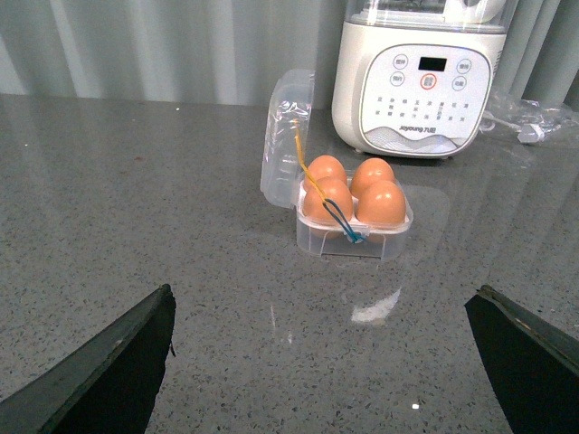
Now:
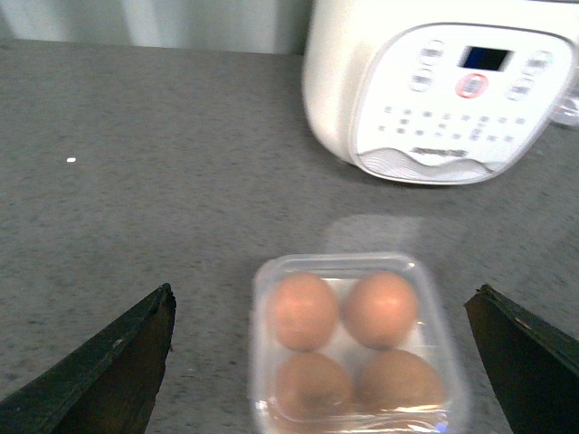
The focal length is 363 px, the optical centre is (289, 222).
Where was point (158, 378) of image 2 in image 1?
on the gripper
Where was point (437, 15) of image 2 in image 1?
[401, 41]
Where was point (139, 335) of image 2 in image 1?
on the gripper
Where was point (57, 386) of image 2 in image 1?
on the gripper
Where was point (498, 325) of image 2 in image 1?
on the gripper
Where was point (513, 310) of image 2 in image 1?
on the gripper
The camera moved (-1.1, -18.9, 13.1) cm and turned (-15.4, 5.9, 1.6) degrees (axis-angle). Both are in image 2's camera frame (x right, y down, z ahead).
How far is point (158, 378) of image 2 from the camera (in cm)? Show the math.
In image 1: it moves with the camera, so can't triangulate
Depth ≈ 9.1 cm
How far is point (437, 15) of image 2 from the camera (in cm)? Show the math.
In image 1: (401, 41)
Lens distortion: small
With the camera's turn undone = (401, 41) rotated by (15.4, -5.9, -1.6) degrees = (372, -99)
Parallax in y = -99 - 15 = -114 px
Pixels from centre = -99 - 222 = -321 px
Depth = (focal length × move down - pixels from centre × move ahead) / parallax = (363 × (-18.9) - (-321) × 13.1) / (-114) = (-6860.7 - (-4205.1)) / (-114) = -2655.6 / (-114) = 23.3 cm
